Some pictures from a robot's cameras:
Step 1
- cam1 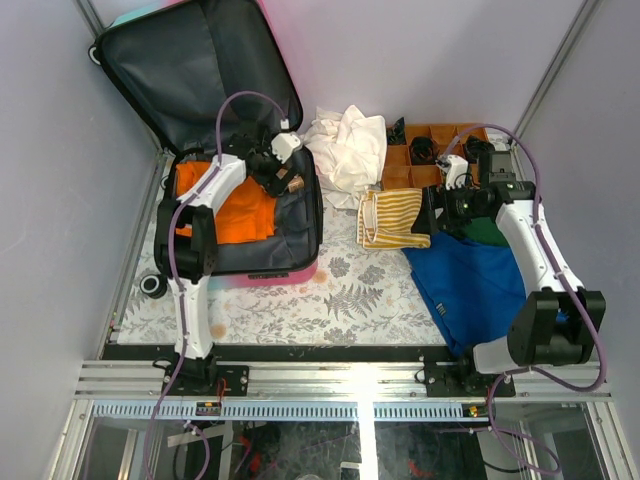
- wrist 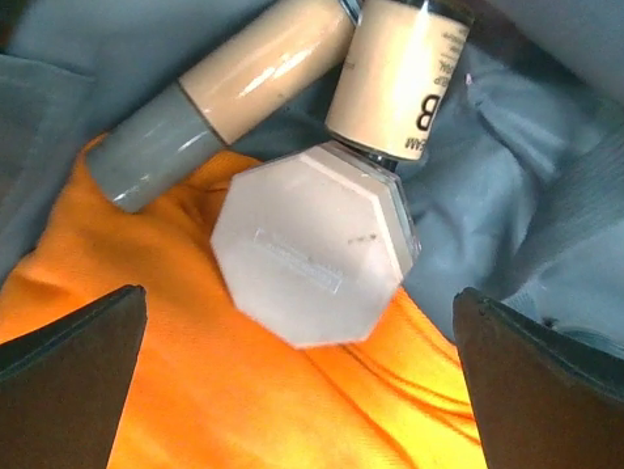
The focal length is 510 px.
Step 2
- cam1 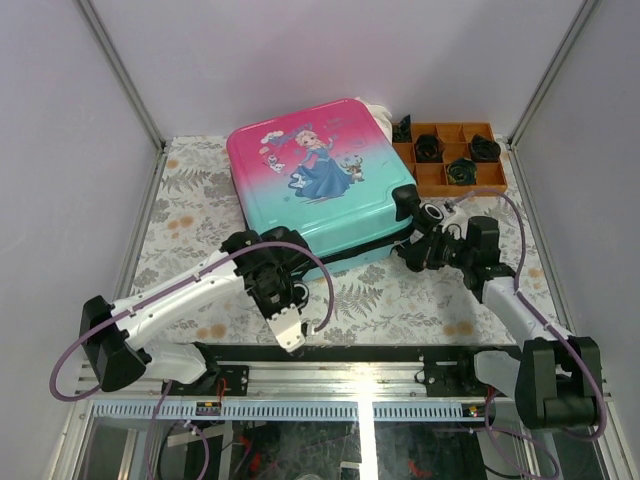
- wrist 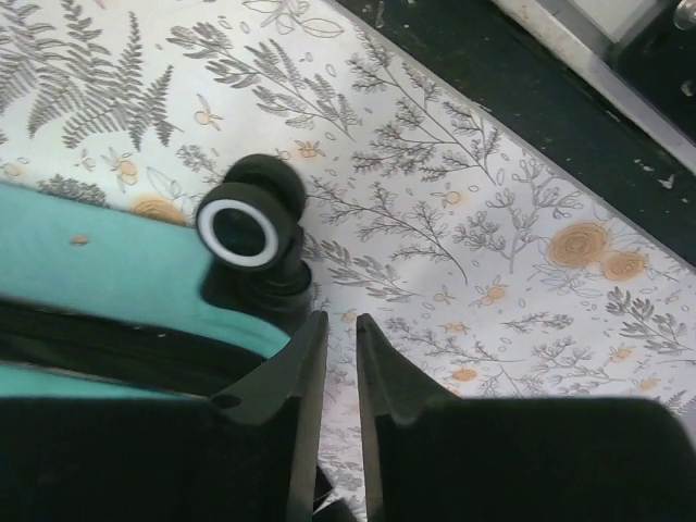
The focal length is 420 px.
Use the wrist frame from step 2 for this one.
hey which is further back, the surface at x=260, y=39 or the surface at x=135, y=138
The surface at x=135, y=138
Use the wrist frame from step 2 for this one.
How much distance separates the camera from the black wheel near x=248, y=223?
About 22.7cm
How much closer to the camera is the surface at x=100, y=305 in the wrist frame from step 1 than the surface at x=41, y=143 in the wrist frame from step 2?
14.0cm
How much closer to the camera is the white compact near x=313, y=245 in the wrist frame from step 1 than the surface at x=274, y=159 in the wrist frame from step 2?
9.7cm
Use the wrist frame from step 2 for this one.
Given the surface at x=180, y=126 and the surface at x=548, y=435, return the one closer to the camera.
The surface at x=548, y=435
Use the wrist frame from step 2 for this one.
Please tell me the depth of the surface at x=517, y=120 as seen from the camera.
About 23.9cm
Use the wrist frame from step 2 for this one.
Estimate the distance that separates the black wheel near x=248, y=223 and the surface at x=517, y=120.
About 16.2cm
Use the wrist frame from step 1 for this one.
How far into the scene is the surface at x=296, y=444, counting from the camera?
About 19.4cm
